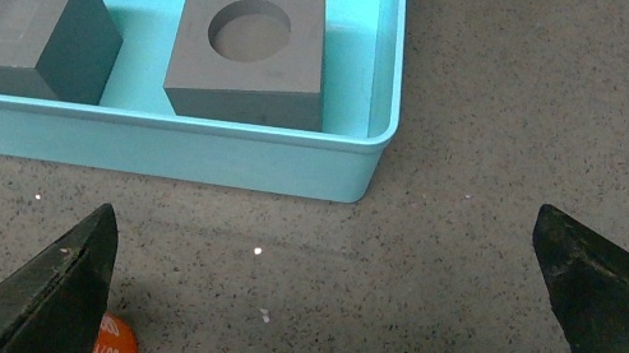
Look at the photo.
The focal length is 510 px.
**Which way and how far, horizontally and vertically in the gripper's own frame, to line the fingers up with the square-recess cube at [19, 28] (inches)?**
left 7.1 in, then down 2.2 in

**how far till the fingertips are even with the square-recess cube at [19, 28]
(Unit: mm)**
~244 mm

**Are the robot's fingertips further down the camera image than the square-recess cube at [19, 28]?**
yes

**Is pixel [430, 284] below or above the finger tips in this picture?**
below

